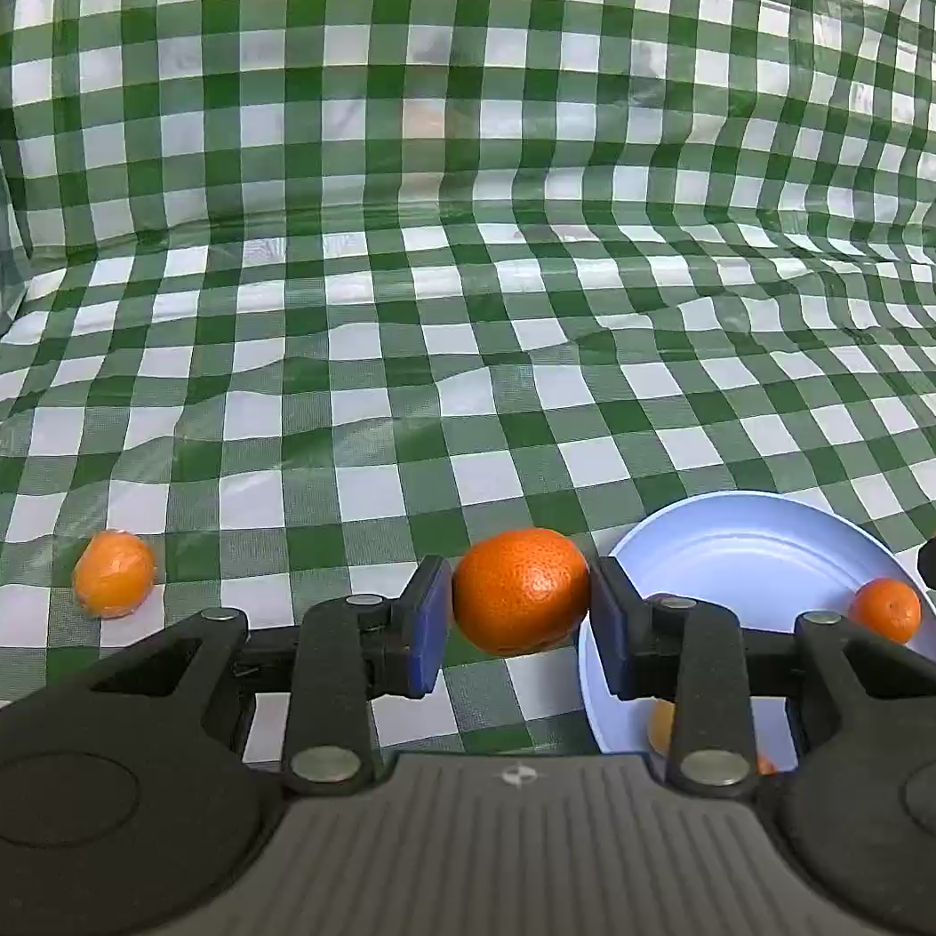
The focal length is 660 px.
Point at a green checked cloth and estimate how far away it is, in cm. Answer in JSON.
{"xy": [420, 186], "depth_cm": 50.0}
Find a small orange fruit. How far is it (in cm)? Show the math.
Location: (520, 587)
Edges: (509, 532), (532, 651)
Size in the image = √((532 - 509)² + (651 - 532)²) = 121 px
Real size ≈ 2.8 cm
Depth = focal length × real size / size in the image = 660 × 2.8 / 121 = 15.3 cm
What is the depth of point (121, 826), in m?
0.043
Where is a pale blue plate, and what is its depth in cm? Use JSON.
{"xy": [772, 558], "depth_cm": 33.1}
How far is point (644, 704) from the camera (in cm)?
26.4
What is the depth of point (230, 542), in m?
0.296
